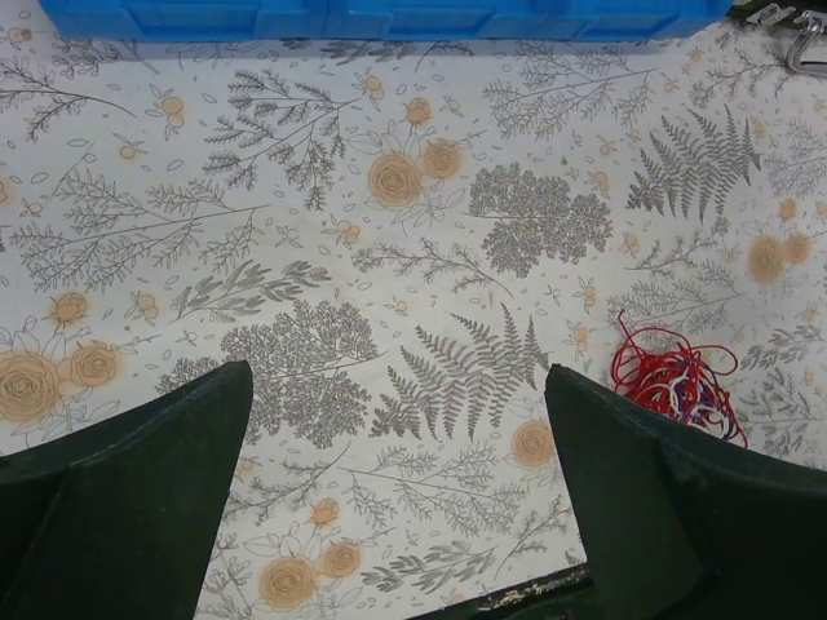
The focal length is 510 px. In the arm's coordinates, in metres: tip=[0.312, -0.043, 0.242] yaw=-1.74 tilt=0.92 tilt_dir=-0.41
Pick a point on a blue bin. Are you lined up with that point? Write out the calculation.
Blue bin: pixel (314, 25)
Where the gripper would land if lowered vertically: (311, 341)
Offset right in the picture: about -0.005 m
Offset up in the picture: about 0.201 m
Picture right, in the arm's axes = (cos(yaw), sin(yaw)) = (cos(-1.74), sin(-1.74)) = (-0.168, -0.986)
Picture up, in the arm's axes = (-sin(yaw), cos(yaw)) = (0.986, -0.168)
Move = offset right * picture right + offset up * picture up = -0.005 * (-0.168, -0.986) + 0.201 * (0.986, -0.168) = (0.199, -0.029) m
Goal = tip + move = (0.312, -0.043) + (0.199, -0.029) = (0.511, -0.072) m
Distance to move = sqrt(0.199^2 + (-0.029)^2) = 0.201 m
Lined up (within 0.02 m)? 0.201 >= 0.02, so no
